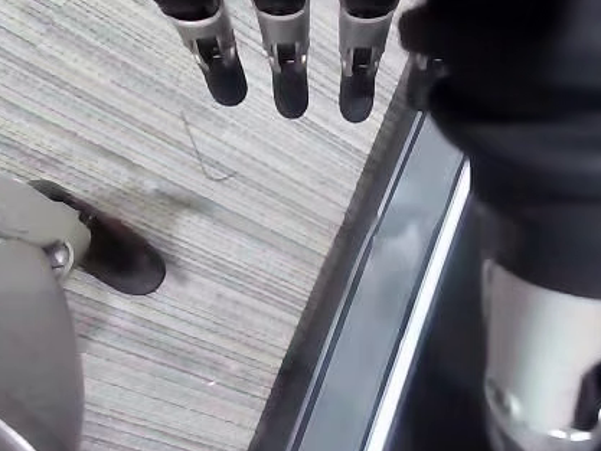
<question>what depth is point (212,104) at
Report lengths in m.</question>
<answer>around 0.623 m</answer>
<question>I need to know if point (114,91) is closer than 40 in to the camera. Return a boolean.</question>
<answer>true</answer>
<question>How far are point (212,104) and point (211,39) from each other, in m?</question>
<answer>around 0.510 m</answer>
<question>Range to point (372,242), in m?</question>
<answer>around 0.540 m</answer>
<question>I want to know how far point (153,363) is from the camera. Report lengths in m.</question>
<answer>around 0.579 m</answer>
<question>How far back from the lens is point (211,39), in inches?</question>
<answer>around 5.3 in</answer>
